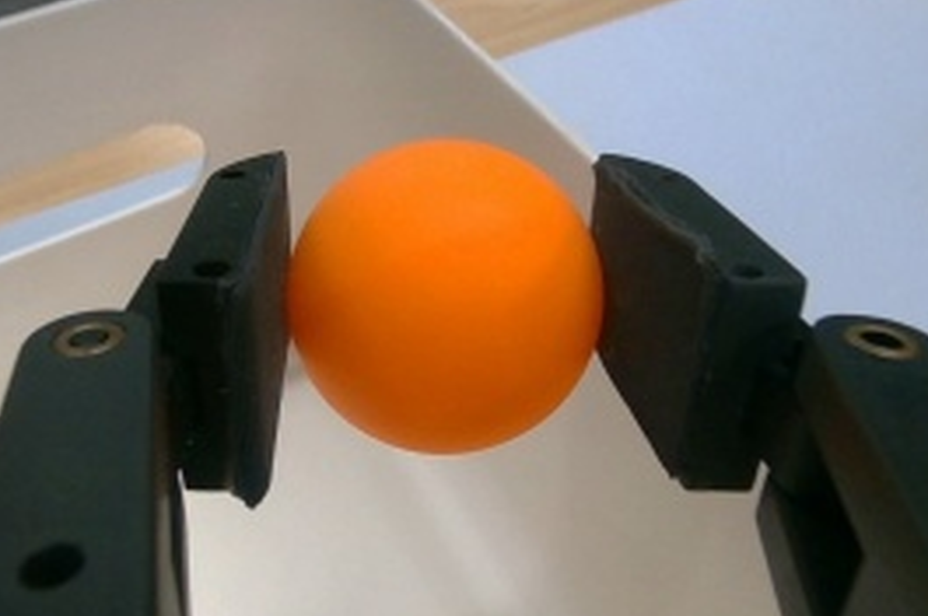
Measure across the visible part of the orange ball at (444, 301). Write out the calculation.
True size ≈ 4.4 cm
Edges: (444, 141), (444, 453)
Size in the image = 453 - 141 = 312 px
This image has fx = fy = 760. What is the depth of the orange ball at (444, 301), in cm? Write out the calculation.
Depth = focal length × true size / size in the image = 760 × 4.4 / 312 = 10.7 cm
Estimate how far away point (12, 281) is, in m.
0.203
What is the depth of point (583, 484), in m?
0.191
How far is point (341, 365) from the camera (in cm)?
10.4
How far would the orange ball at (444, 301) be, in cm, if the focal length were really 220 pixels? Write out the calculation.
Depth = focal length × true size / size in the image = 220 × 4.4 / 312 = 3.1 cm
